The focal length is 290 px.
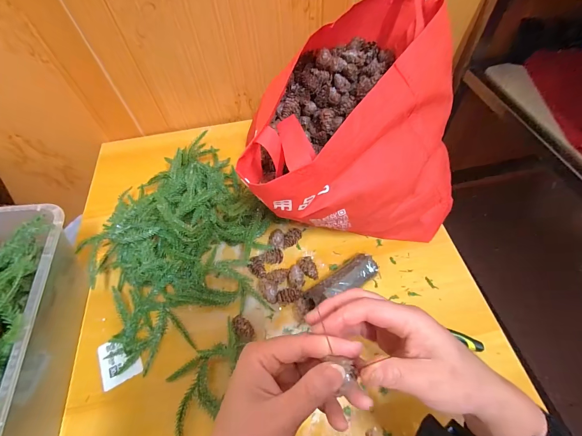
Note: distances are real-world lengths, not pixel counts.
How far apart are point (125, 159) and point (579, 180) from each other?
800mm

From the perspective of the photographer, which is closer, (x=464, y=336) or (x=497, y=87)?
(x=464, y=336)

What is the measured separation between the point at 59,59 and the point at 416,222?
0.64 meters

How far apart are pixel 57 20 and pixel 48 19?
0.01 m

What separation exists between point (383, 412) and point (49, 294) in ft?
1.47

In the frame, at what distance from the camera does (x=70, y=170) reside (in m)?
0.67

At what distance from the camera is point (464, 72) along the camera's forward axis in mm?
640

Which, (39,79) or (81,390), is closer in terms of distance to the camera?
(81,390)

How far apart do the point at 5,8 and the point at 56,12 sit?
0.209ft

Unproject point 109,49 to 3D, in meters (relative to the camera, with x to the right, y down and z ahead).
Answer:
(-0.308, -0.285, 0.489)

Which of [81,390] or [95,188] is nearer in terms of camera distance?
[81,390]

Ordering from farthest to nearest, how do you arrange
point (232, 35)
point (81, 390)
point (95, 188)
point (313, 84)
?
point (95, 188)
point (232, 35)
point (313, 84)
point (81, 390)

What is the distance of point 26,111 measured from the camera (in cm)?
54.7

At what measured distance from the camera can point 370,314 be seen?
207 millimetres

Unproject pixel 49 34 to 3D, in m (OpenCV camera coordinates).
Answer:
(-0.382, -0.291, 0.457)

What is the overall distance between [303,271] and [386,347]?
185 millimetres

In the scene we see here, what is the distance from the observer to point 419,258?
1.434 ft

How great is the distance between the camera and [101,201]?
56.2 cm

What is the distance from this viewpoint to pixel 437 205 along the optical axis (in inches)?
16.85

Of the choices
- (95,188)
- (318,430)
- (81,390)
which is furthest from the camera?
(95,188)

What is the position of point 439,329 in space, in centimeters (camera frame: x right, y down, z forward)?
(10.5, 7.9, 20.4)

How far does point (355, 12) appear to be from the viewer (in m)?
0.49

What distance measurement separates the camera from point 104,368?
36.9 centimetres
